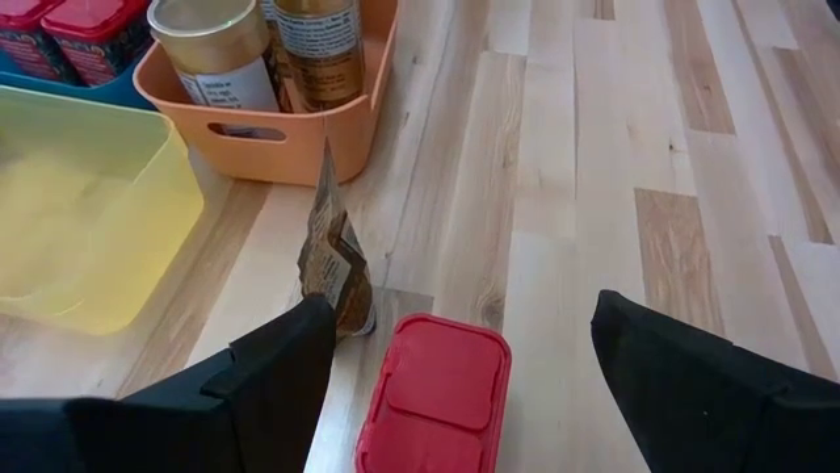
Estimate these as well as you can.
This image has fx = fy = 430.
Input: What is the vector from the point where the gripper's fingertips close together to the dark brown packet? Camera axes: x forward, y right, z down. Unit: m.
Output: (0.101, -0.054, -0.011)
